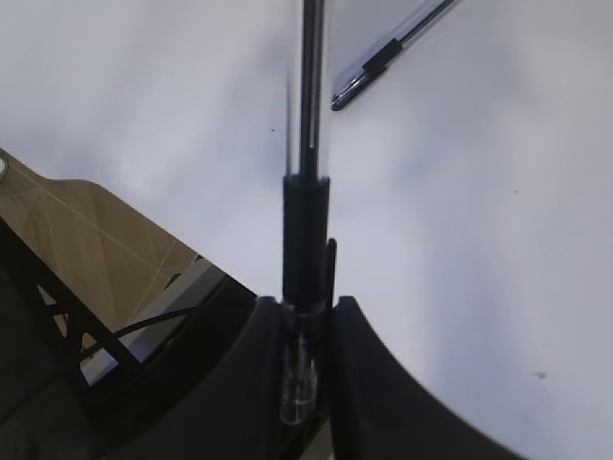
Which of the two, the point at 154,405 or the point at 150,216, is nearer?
the point at 150,216

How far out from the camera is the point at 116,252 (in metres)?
1.234

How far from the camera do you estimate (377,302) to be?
0.349 meters

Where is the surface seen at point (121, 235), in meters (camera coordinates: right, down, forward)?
(-0.486, 0.059, 1.227)

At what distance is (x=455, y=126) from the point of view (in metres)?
0.330

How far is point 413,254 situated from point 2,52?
398mm

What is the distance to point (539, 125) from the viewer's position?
1.041 feet

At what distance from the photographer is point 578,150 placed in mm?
312

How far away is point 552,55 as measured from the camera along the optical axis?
0.313 m

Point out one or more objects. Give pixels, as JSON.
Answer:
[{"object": "clear pen", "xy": [308, 144]}]

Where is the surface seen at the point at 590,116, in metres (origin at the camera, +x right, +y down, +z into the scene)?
(0.184, -0.063, 0.310)

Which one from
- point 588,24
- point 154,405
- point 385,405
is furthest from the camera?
point 154,405

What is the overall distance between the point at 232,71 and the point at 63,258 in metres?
1.116

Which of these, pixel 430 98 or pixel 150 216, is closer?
pixel 430 98

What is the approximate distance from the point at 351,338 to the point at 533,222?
0.887 ft

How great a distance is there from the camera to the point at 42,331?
44.7 cm

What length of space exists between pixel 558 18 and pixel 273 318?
0.310 metres

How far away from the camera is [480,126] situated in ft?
1.070
